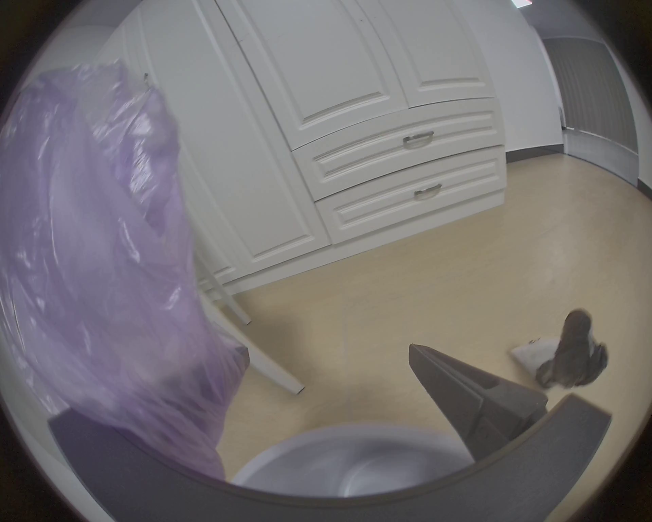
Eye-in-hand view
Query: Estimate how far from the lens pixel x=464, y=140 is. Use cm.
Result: Around 42.8 cm
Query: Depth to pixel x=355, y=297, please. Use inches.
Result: Around 20.9 in
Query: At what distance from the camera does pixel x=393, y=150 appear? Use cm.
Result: Around 47.9 cm
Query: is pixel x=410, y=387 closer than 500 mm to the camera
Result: Yes
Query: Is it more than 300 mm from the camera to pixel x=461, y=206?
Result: Yes
